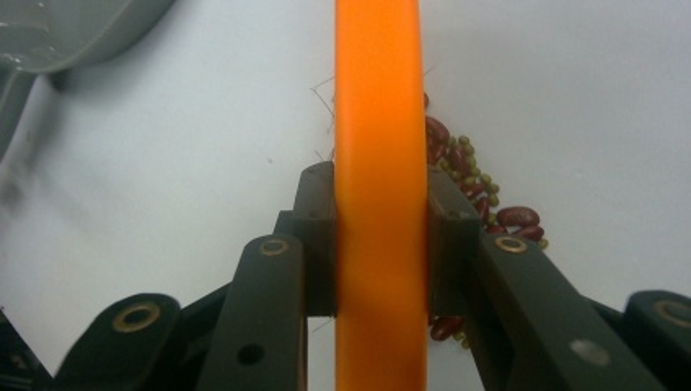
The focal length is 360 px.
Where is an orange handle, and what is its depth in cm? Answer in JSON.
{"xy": [380, 116], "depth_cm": 8.3}
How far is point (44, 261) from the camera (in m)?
0.261
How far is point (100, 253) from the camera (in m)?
0.240
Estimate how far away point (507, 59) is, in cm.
15.6
